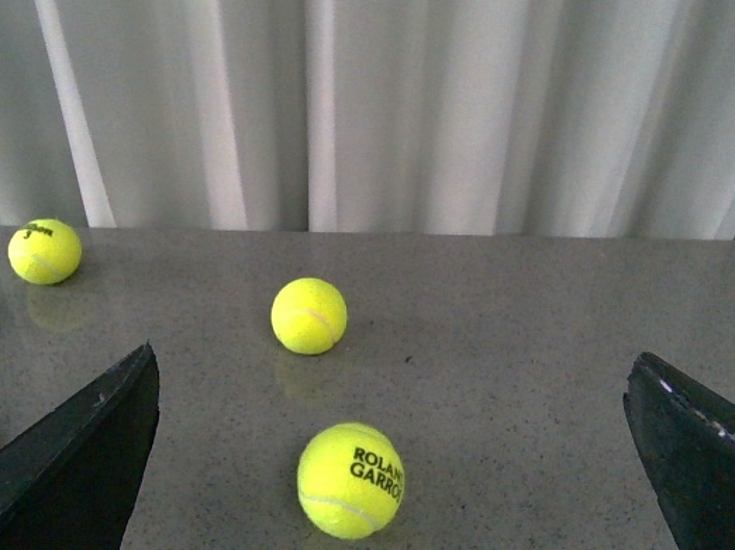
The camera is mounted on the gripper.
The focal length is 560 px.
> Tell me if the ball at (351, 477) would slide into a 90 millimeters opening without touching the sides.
Yes.
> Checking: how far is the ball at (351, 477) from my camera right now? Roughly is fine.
It's about 0.33 meters away.
